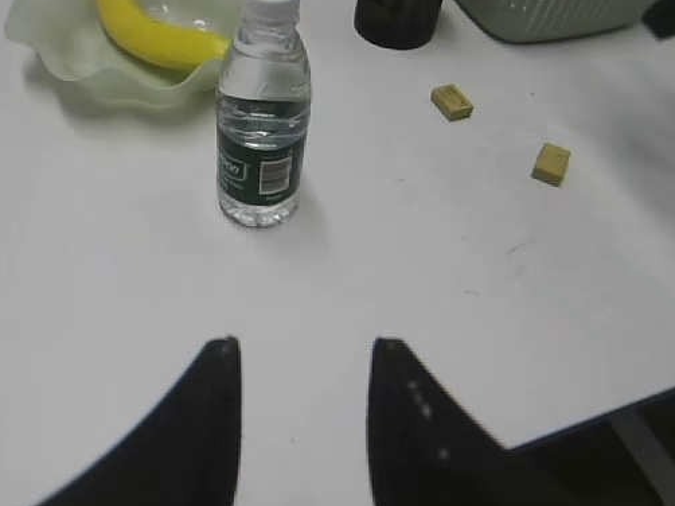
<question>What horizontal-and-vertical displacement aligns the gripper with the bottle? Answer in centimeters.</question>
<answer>1.9 centimeters left and 0.6 centimeters up.</answer>
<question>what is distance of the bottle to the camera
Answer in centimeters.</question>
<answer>About 37.5 centimeters.</answer>
